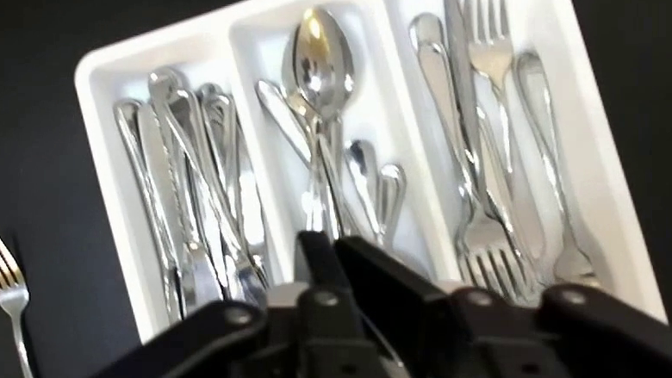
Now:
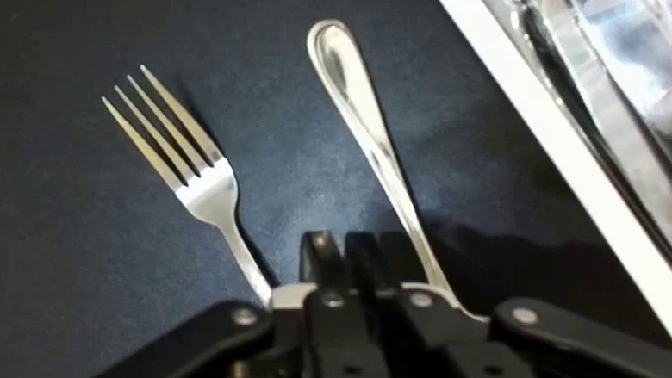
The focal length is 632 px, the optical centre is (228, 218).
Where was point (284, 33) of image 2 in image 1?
[74, 230]
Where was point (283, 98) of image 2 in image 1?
[63, 263]
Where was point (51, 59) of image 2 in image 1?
out of view
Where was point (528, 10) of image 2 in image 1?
[174, 271]
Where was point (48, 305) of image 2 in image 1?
out of view
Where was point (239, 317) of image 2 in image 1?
on the gripper
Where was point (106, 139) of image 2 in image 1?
out of view
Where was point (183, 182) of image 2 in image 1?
[0, 289]
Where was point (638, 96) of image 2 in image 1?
hidden
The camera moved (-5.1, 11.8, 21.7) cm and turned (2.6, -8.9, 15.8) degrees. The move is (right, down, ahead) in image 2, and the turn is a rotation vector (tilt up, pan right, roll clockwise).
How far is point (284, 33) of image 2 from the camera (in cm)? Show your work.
Same point in image 1: (74, 230)
Lens distortion: small
With the camera's turn undone = (74, 230) rotated by (-2.6, 8.9, -15.8) degrees = (186, 285)
Disparity in y = 285 - 33 = 252 px
Pixels from centre = 285 - 218 = 67 px
Depth = (focal length × move down - pixels from centre × move ahead) / disparity = (632 × 11.8 - 67 × 21.7) / 252 = (7457.6 - 1453.9) / 252 = 6003.7 / 252 = 23.8 cm
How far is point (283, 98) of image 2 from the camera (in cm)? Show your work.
Same point in image 1: (63, 263)
Lens distortion: small
With the camera's turn undone = (63, 263) rotated by (-2.6, 8.9, -15.8) degrees = (185, 319)
Disparity in y = 319 - 98 = 221 px
Pixels from centre = 319 - 218 = 101 px
Depth = (focal length × move down - pixels from centre × move ahead) / disparity = (632 × 11.8 - 101 × 21.7) / 221 = (7457.6 - 2191.7) / 221 = 5265.9 / 221 = 23.8 cm
